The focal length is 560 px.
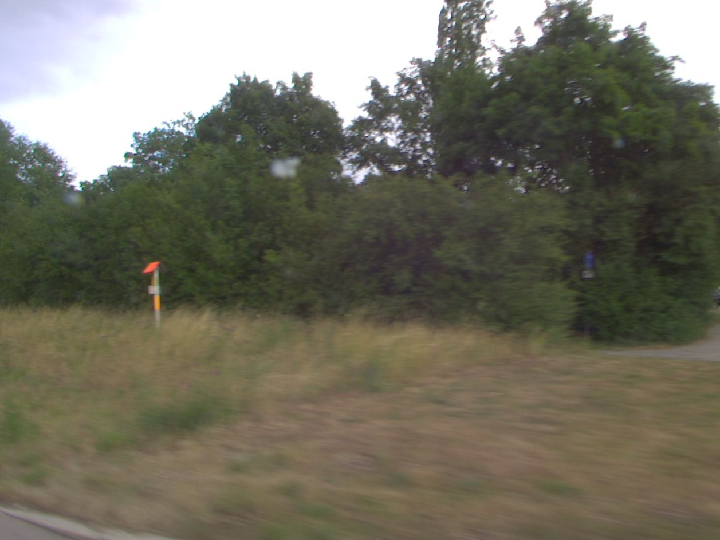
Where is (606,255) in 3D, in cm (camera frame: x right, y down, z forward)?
(857, -50, 1876)

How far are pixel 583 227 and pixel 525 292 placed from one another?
6.46 meters

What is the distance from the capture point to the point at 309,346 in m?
9.89

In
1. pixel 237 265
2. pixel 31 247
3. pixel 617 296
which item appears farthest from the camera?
pixel 31 247

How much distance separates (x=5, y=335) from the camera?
12.8m

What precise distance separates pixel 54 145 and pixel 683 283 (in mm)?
34379

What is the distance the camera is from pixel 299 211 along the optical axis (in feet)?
57.1

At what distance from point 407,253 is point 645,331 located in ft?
27.2

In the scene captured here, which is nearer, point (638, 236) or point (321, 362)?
point (321, 362)

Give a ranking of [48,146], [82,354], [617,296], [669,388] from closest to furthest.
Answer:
1. [669,388]
2. [82,354]
3. [617,296]
4. [48,146]

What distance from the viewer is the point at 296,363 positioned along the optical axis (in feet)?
28.6

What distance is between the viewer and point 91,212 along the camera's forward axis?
1073 inches

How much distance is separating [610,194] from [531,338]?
35.3 ft

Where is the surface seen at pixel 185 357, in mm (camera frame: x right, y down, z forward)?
(-3034, 1493, 10274)

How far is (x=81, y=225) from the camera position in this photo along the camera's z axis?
85.4 ft

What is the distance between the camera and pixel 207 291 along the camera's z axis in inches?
755

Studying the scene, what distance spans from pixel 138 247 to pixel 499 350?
1701cm

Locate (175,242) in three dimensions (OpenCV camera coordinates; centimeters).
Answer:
(-599, -85, 1929)

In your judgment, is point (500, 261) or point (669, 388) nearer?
point (669, 388)

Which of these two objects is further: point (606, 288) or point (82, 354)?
point (606, 288)

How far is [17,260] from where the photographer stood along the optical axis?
25.0 metres

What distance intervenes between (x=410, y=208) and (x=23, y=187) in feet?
82.1

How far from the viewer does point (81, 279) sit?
80.5 feet
